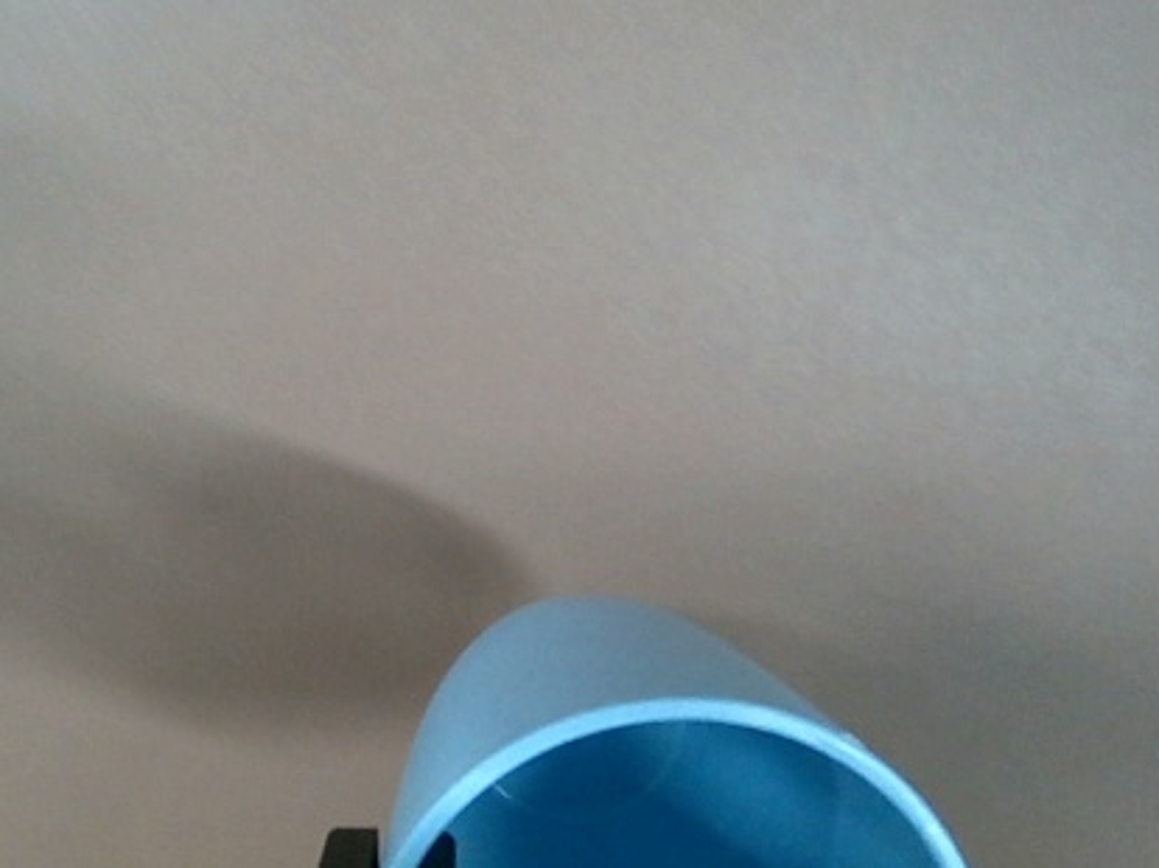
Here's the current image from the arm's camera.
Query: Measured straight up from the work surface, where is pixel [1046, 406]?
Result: It's 0.000 metres up.
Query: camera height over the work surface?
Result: It's 0.268 metres up.
